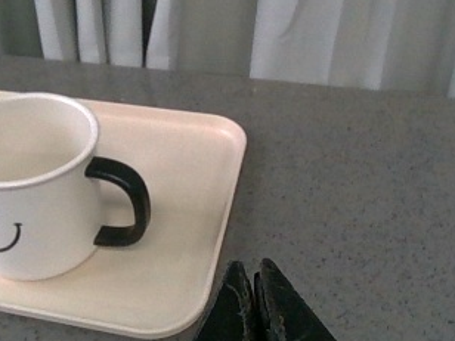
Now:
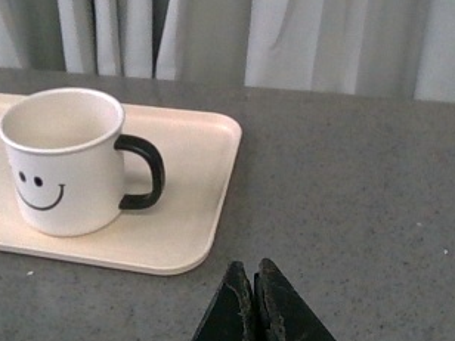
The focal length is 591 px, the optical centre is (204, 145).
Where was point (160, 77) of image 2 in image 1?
[151, 66]
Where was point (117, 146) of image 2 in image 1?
[89, 174]
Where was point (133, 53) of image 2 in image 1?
[120, 39]
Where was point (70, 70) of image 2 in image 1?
[47, 56]
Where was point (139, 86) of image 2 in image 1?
[126, 77]
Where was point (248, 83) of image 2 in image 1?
[255, 74]
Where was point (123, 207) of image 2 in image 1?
[99, 243]
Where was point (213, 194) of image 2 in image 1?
[212, 222]
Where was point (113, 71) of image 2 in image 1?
[96, 58]
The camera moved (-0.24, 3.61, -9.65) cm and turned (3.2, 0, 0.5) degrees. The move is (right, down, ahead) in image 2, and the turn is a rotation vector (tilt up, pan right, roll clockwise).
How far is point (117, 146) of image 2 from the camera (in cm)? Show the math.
In image 1: (89, 174)
Lens distortion: small
With the camera's turn undone = (89, 174) rotated by (-3.2, 0, -0.5) degrees = (89, 208)
Parallax in y = 208 - 146 = 62 px
Pixels from centre = 208 - 145 = 63 px
Depth = (focal length * move down - pixels from centre * move ahead) / parallax = (591 * 3.61 - 63 * (-9.65)) / 62 = (2133.51 - (-607.95)) / 62 = 2741.46 / 62 = 44.2 cm
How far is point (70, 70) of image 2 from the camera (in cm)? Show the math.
In image 1: (47, 56)
Lens distortion: small
With the camera's turn undone = (47, 56) rotated by (-3.2, 0, -0.5) degrees = (47, 91)
Parallax in x = 47 - 70 = -23 px
Pixels from centre = 47 - 204 = -157 px
Depth = (focal length * move right - pixels from centre * move ahead) / parallax = (591 * (-0.24) - (-157) * (-9.65)) / (-23) = (-141.84 - 1515.05) / (-23) = -1656.89 / (-23) = 72.0 cm
